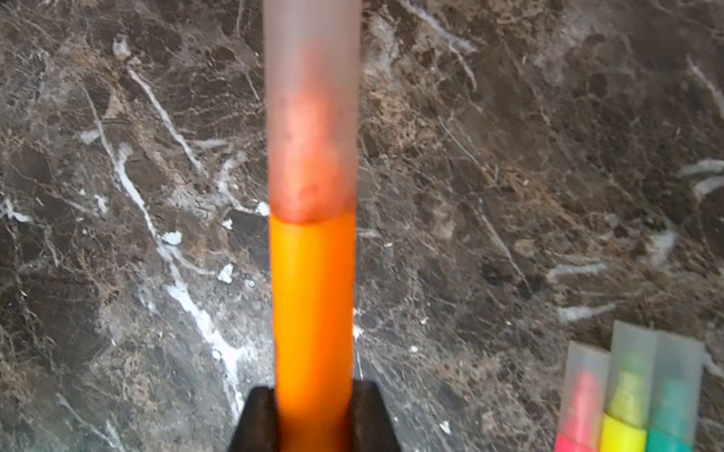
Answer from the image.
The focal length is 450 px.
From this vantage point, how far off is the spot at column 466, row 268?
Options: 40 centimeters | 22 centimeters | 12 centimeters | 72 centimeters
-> 22 centimeters
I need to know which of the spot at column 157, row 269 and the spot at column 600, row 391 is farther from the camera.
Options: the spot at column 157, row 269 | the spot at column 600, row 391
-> the spot at column 157, row 269
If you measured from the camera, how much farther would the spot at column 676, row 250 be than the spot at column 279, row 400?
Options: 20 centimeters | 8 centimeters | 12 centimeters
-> 12 centimeters
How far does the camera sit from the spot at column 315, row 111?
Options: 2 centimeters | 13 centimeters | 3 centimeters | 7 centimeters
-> 7 centimeters
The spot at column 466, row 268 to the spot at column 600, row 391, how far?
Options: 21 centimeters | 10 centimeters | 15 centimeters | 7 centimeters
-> 7 centimeters
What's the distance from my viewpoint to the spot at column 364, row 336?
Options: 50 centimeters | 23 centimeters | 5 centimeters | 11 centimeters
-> 23 centimeters
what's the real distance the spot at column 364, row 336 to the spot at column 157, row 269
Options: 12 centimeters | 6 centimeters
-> 12 centimeters
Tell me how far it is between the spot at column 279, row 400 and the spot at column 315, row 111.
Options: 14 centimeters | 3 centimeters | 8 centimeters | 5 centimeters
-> 5 centimeters
